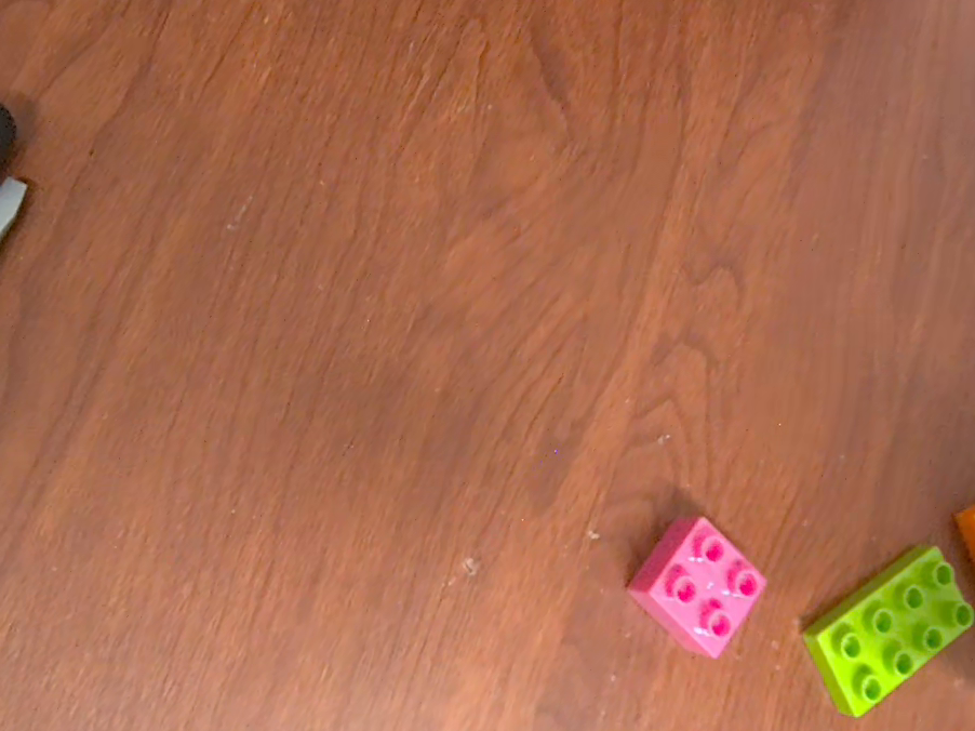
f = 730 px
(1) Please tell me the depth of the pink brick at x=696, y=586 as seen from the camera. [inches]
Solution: 9.6 inches
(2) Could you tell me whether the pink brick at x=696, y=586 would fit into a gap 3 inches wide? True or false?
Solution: true
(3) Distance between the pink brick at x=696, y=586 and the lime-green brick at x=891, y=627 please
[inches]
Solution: 3.6 inches
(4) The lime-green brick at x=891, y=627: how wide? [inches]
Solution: 1.5 inches
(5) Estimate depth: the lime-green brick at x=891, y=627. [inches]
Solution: 10.9 inches
